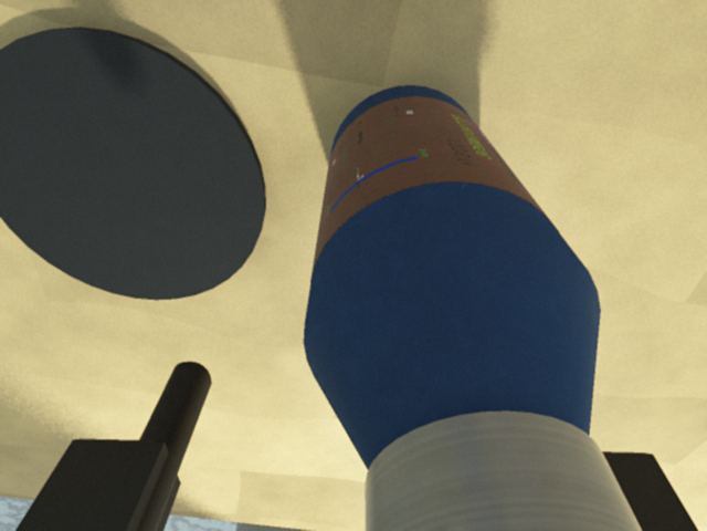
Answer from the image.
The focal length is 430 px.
Q: farther from camera: the point at (57, 143) than the bottle at (454, 331)? (Y/N)
A: Y.
Q: Estimate the distance from the camera to the point at (248, 204). Use mm. A rough figure will do.
A: 152 mm.
Q: What's the distance from my viewpoint to the coaster at (125, 165) in mm? A rough figure will do.
A: 144 mm.
Q: Which of the point at (620, 201) and the point at (441, 136) is at the front, depth-wise?
A: The point at (441, 136).
